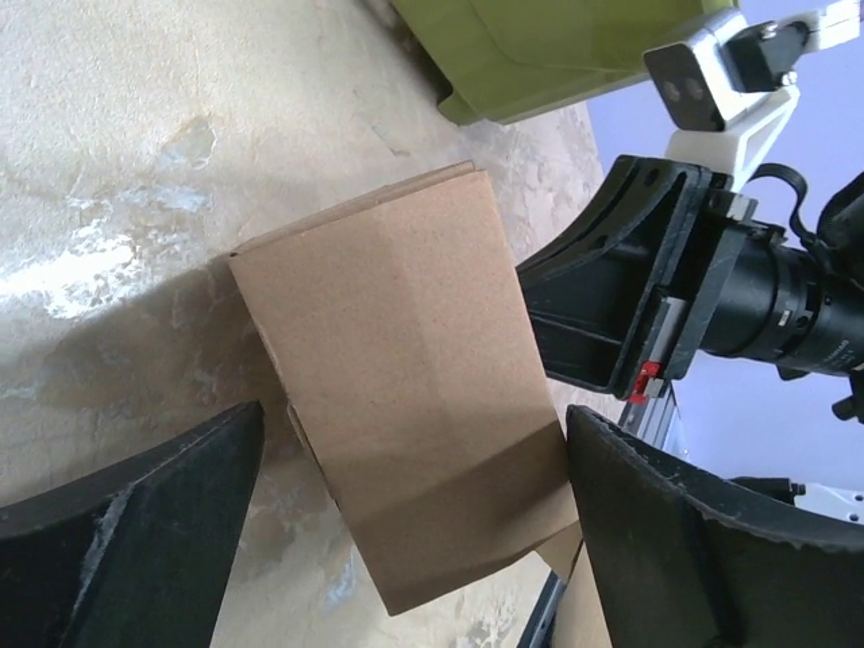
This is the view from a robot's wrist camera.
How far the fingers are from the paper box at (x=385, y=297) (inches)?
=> 1.6
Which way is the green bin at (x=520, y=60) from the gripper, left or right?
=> right
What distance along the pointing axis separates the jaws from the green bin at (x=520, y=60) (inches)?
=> 8.6
